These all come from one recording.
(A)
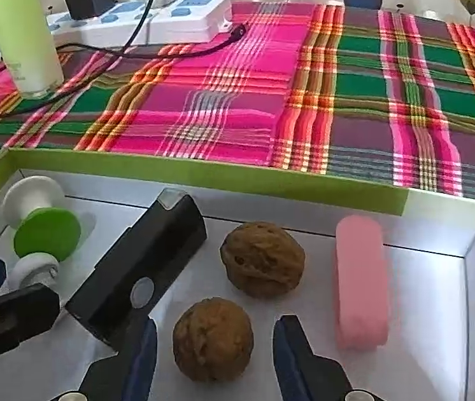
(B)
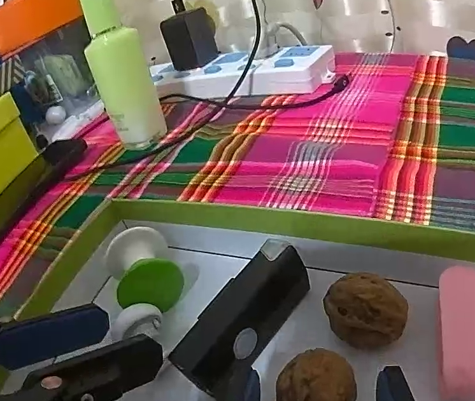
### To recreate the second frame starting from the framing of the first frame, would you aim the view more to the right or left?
left

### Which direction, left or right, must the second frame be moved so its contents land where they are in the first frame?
left

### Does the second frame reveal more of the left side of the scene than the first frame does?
yes

